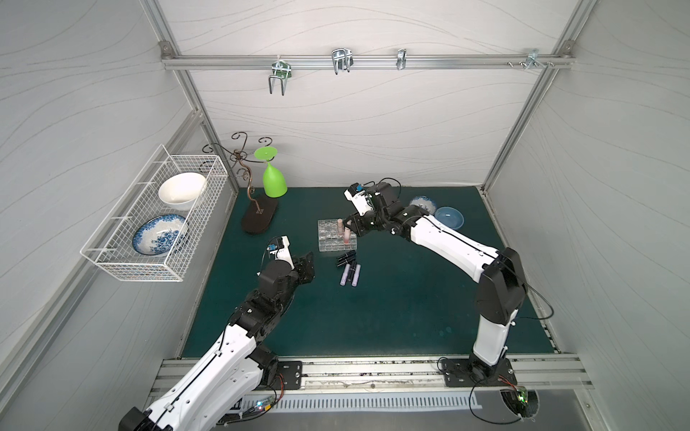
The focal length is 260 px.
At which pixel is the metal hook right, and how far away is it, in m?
(532, 57), 0.788 m
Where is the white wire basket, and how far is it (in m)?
(152, 231), 0.648 m
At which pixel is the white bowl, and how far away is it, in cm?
(180, 195), 74.7 cm
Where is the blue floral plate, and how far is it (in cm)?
(158, 234), 65.6 cm
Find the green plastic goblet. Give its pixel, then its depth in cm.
(274, 185), 93.6 cm
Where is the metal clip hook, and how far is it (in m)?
(401, 61), 0.798 m
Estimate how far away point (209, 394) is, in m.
0.461
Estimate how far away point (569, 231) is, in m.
0.813
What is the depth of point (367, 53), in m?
0.832
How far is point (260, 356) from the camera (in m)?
0.652
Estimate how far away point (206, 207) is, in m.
0.703
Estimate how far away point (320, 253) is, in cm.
102.8
